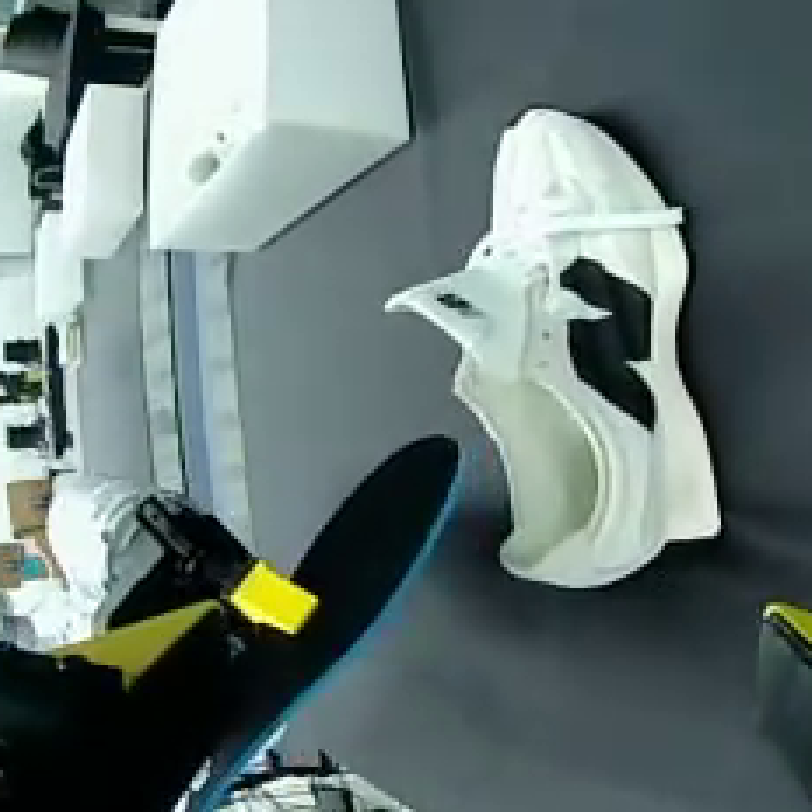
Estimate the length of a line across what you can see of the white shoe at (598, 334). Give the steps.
Physical span ≈ 14.0 cm
Endpoints: (459, 396), (683, 297)
Span in pixels = √((683 - 459)² + (396 - 297)²) = 245 px
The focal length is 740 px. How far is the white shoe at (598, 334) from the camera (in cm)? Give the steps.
Depth = focal length × physical span / span in pixels = 740 × 14.0 / 245 = 42.3 cm
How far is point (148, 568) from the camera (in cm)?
37.3
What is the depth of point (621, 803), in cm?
46.2
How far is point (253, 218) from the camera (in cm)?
76.9
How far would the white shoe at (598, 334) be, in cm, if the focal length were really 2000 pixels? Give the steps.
Depth = focal length × physical span / span in pixels = 2000 × 14.0 / 245 = 114.3 cm
